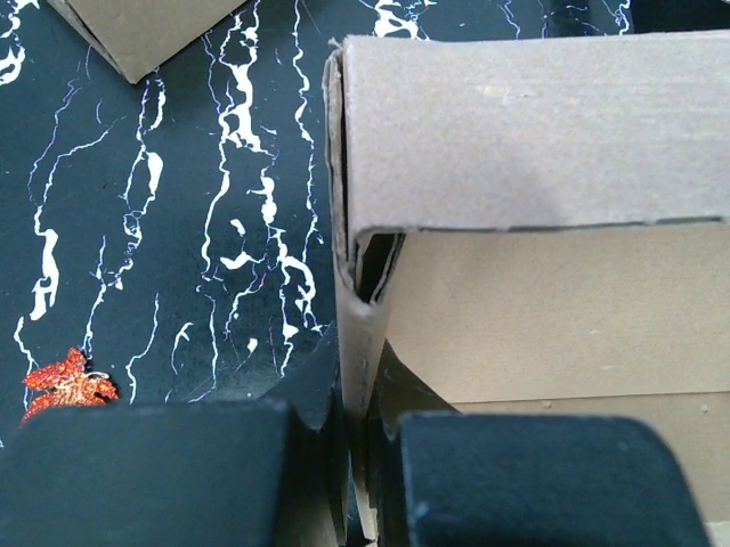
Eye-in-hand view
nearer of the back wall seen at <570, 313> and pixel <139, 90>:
The back wall seen at <570, 313>.
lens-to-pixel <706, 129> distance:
6.7 cm.
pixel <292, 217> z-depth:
25.4 cm.
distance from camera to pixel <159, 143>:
26.7 cm.
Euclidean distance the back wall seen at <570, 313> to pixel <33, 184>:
29.9 cm.
